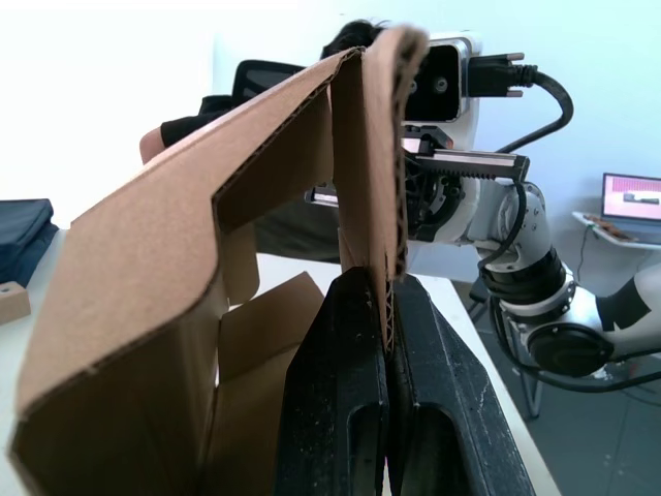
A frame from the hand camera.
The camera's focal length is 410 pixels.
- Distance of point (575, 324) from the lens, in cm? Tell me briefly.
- The range from the camera to point (575, 324) is 33.3 centimeters.
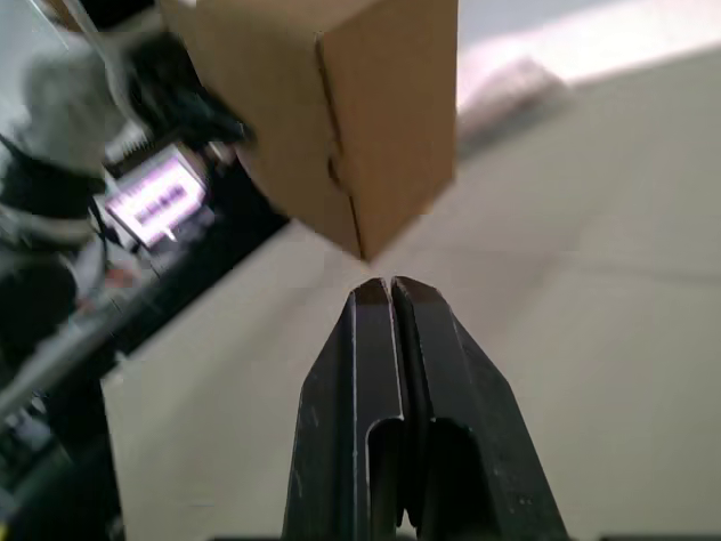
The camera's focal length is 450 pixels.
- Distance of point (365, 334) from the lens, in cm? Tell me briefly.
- The range from the camera to point (365, 334) is 7.2 centimeters.
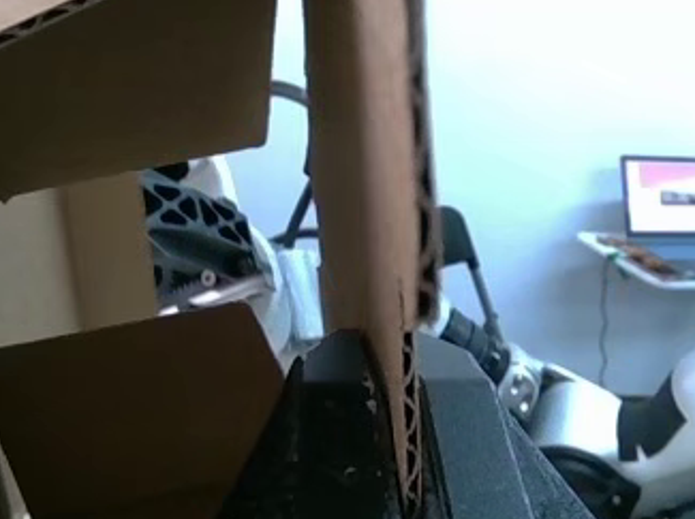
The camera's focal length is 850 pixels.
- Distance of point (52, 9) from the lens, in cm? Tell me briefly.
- The range from the camera to point (52, 9) is 6.8 centimeters.
